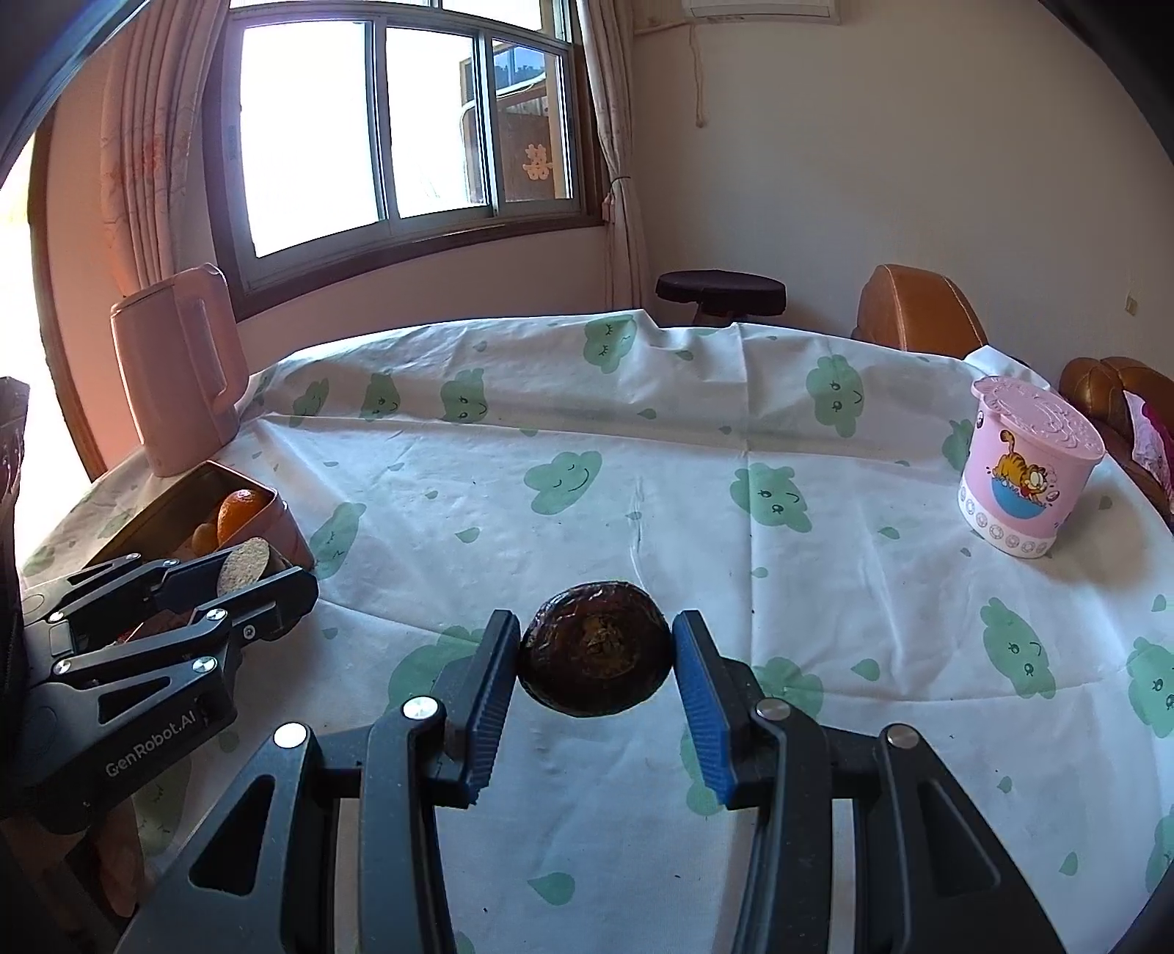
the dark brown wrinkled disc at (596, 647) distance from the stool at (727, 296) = 1.908 meters.
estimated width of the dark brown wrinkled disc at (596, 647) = 0.041 meters.
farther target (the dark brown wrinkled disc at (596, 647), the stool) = The stool.
